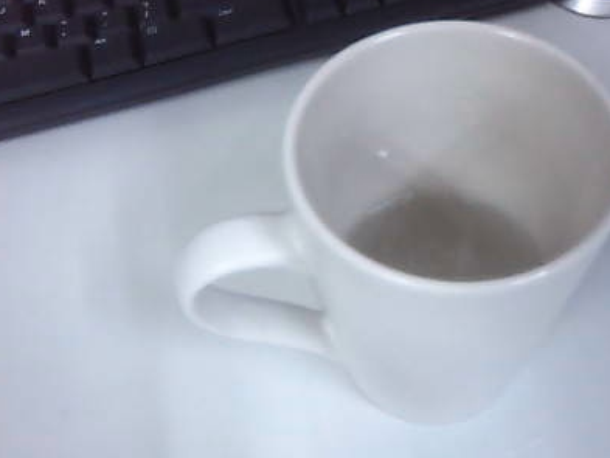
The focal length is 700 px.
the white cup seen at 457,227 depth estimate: 0.255 meters
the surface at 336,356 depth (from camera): 0.251 meters
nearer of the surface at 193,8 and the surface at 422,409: The surface at 422,409
